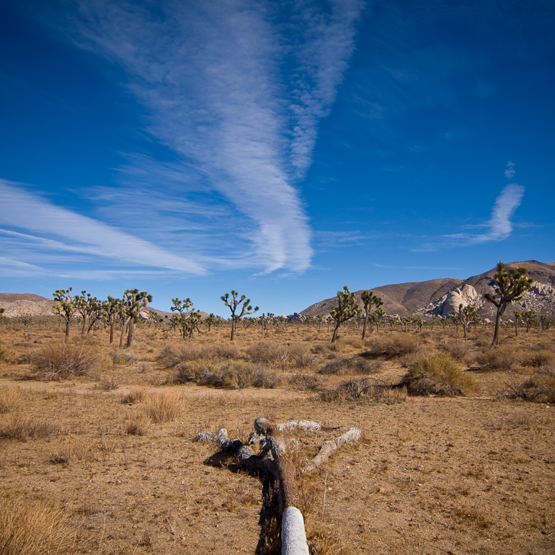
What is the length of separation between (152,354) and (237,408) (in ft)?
55.1

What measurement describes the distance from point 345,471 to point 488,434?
3935mm

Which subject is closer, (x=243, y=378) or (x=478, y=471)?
(x=478, y=471)

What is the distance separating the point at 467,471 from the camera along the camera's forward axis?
5.99m

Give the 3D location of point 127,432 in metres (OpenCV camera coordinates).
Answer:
(-3.43, 3.55, 8.00)

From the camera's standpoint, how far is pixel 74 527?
417cm

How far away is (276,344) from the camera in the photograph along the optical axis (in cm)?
2311

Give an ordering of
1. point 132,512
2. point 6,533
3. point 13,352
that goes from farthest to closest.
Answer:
point 13,352
point 132,512
point 6,533

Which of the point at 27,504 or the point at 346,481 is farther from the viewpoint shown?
the point at 346,481

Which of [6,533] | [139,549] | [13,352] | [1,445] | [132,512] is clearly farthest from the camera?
[13,352]

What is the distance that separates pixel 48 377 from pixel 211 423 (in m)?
9.88

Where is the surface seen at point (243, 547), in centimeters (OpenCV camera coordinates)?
(-38, 307, 397)

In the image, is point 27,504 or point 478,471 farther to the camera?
point 478,471

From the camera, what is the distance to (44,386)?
44.6ft

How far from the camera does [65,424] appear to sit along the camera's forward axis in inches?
340

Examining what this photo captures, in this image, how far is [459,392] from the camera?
1218 cm

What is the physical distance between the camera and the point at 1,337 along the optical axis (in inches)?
1385

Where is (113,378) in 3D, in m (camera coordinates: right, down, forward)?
(-6.72, 4.16, 14.36)

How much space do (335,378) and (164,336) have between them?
3633 cm

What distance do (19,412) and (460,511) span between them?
10.2 m

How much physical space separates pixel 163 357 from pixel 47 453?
52.5 feet

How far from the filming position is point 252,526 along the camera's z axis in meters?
4.40

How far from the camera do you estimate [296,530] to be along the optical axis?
148 inches
